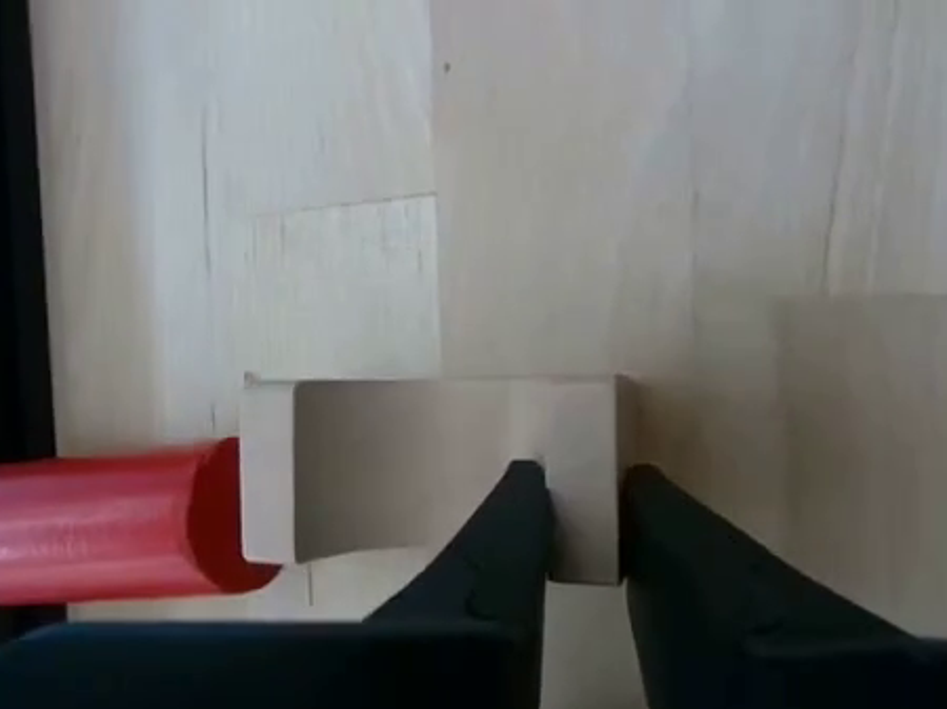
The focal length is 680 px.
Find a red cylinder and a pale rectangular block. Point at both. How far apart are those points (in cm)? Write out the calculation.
Red cylinder: pixel (72, 529), depth ≈ 11.6 cm
Pale rectangular block: pixel (373, 455), depth ≈ 11.0 cm
Gap across the image ≈ 5.5 cm
Depth gap = 11.6 − 11.0 = 0.6 cm
Distance = √(gap across the image² + depth gap²) = √(5.5² + 0.6²) = 5.5 cm
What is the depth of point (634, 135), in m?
0.11
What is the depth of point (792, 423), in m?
0.11
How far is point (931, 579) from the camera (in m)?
0.10
